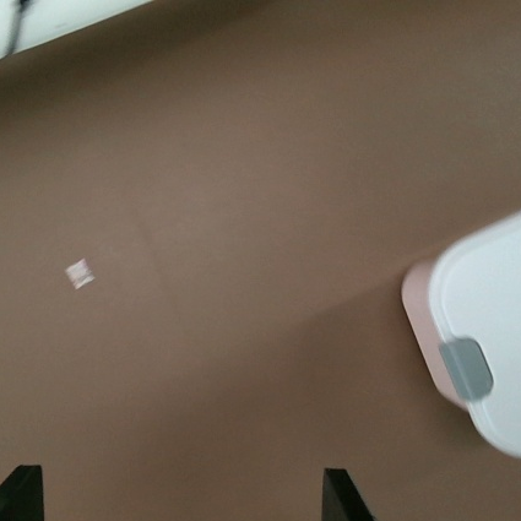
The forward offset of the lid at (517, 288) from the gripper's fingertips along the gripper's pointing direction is 29 cm.
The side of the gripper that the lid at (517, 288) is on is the right.
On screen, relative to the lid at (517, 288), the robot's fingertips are lower.
